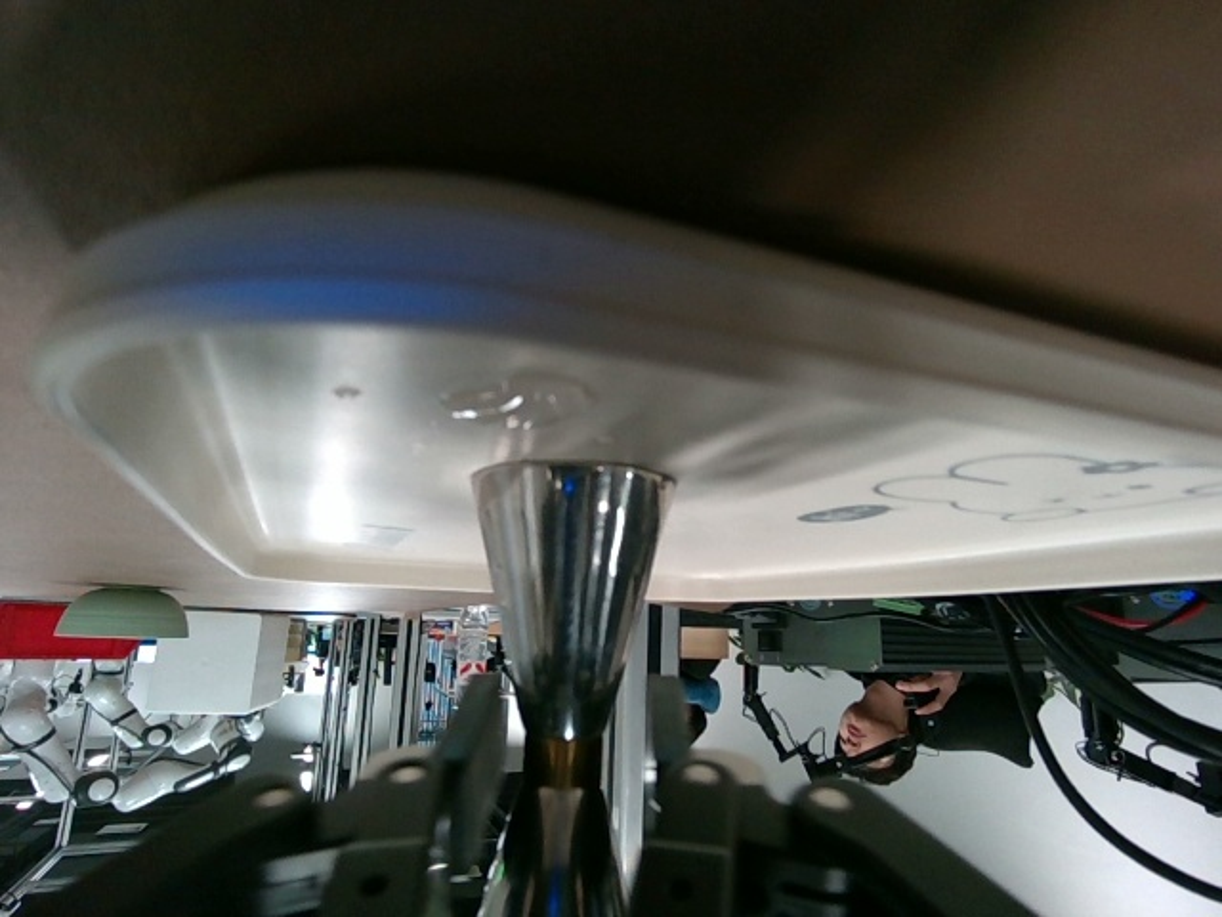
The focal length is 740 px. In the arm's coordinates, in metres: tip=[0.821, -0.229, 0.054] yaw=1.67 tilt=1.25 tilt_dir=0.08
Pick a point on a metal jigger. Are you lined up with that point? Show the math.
Metal jigger: at (569, 530)
Spot straight below the gripper: (576, 510)
Error right in the image ≈ 0.003 m
Error up in the image ≈ 0.047 m, ignoring height (the point only appears below the landing spot because of the viewpoint)
Image right, in the arm's axes = (cos(yaw), sin(yaw)) = (cos(1.67), sin(1.67)) = (-0.099, 0.995)
Image up, in the arm's axes = (-sin(yaw), cos(yaw)) = (-0.995, -0.099)
Move = error right · image right + error up · image up = 0.003 · (-0.099, 0.995) + 0.047 · (-0.995, -0.099) = (-0.047, -0.002) m
Target = tip + move = (0.821, -0.229) + (-0.047, -0.002) = (0.774, -0.231) m
Distance to move = √((-0.047)² + (-0.002)²) = 0.047 m
Lined up (within 0.02 m)? 0.047 ≥ 0.02, so no
